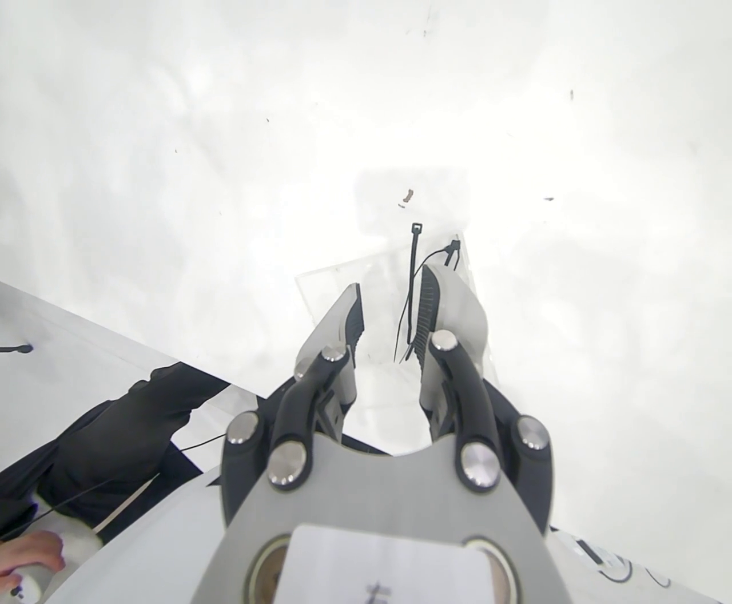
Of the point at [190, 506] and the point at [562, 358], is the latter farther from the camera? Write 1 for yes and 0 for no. 0
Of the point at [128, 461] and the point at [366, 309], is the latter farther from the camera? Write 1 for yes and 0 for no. 0
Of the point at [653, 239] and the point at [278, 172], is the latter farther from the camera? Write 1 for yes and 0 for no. 1
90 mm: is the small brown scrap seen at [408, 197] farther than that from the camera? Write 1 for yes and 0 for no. 1
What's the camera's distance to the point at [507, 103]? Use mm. 130 mm.
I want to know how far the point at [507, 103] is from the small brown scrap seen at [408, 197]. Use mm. 68 mm.
